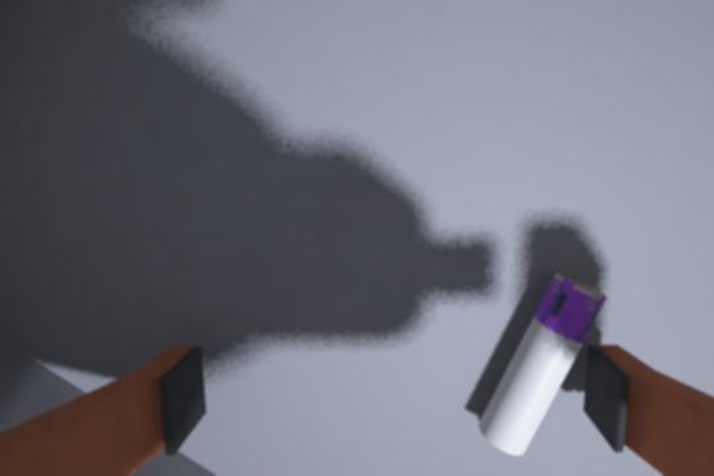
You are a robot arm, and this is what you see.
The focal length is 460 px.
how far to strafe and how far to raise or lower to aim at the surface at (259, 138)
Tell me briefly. Just 36 mm left and 66 mm up.
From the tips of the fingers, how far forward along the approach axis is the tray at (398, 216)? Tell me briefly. The tray: 7 mm.
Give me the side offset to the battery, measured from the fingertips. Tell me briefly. Probably 39 mm right.
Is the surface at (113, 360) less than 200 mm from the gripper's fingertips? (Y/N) Y.
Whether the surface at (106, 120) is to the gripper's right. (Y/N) N.
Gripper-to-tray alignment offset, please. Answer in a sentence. Shift 1 mm right and 45 mm up.
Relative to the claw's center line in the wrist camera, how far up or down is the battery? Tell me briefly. A correction of 7 mm up.
